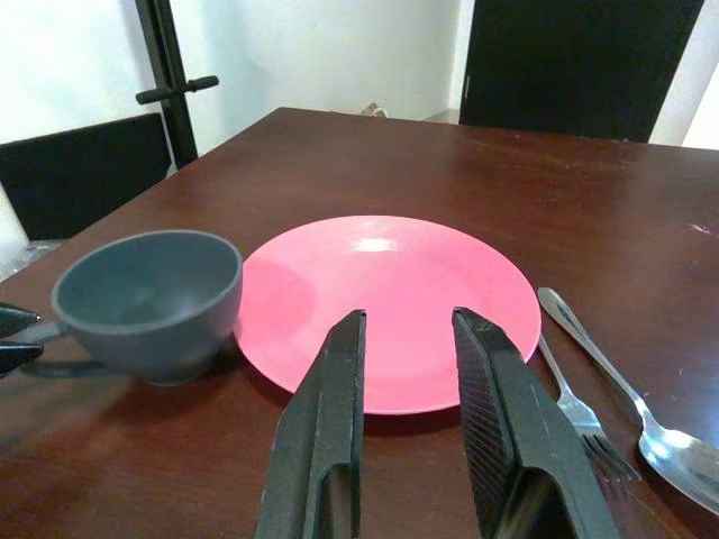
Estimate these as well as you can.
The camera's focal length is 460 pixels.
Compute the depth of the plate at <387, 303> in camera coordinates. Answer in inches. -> Roughly 13.5 inches
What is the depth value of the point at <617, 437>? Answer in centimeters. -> Roughly 25.3 centimeters
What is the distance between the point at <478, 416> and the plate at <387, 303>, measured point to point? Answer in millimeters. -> Roughly 262 millimeters
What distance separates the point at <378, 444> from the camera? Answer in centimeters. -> Roughly 24.7 centimeters
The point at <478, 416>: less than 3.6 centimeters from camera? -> No
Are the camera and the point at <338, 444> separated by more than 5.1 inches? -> No
